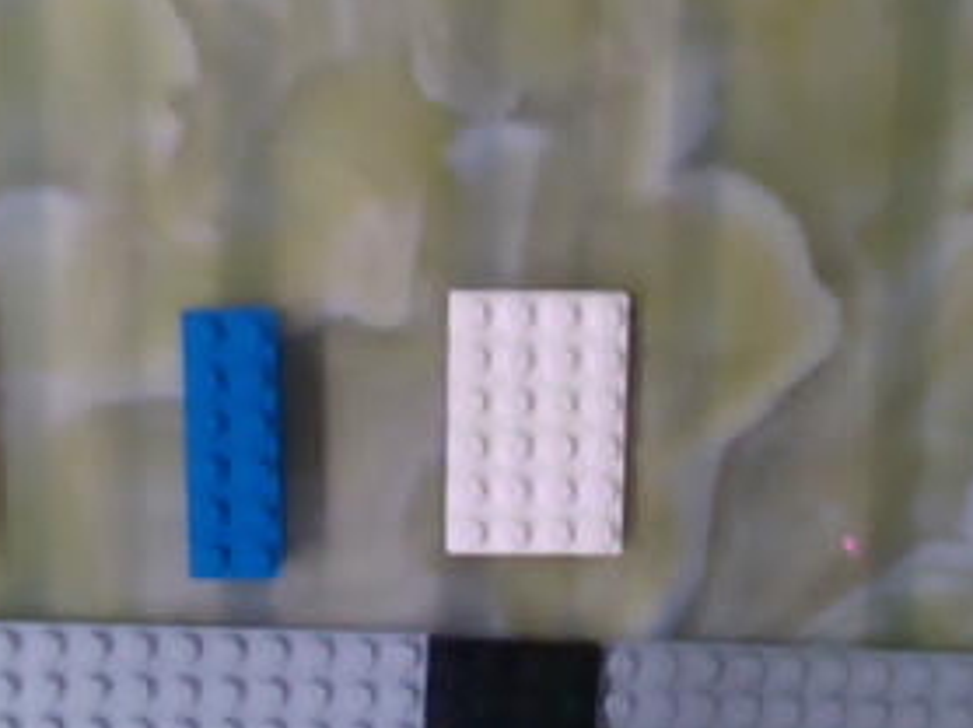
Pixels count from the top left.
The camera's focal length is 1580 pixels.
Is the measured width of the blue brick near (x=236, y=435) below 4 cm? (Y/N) Y
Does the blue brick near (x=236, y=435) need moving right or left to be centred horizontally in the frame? right
